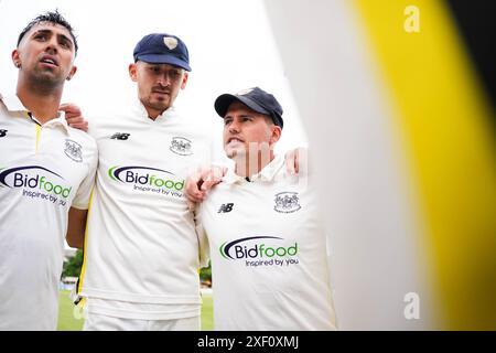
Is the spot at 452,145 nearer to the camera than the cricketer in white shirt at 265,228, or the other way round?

the spot at 452,145

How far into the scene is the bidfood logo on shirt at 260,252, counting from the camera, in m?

2.25 metres

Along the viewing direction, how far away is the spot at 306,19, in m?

1.64 metres

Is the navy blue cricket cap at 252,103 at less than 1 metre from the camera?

no

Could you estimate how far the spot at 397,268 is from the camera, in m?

1.60 metres

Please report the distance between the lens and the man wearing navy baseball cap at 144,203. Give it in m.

2.39 metres

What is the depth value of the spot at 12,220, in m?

2.22 metres

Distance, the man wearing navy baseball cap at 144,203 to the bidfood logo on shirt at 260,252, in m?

0.44 metres

